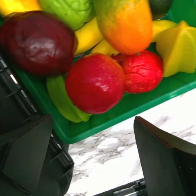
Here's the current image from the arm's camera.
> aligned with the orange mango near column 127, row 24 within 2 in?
No.
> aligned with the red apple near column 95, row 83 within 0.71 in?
Yes.
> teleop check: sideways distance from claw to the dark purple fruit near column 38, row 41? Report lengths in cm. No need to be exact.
left: 5
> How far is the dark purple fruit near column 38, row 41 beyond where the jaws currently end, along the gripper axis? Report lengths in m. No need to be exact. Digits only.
0.06
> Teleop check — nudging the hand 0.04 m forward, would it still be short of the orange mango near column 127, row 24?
Yes.
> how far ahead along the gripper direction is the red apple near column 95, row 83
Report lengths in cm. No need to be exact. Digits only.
4
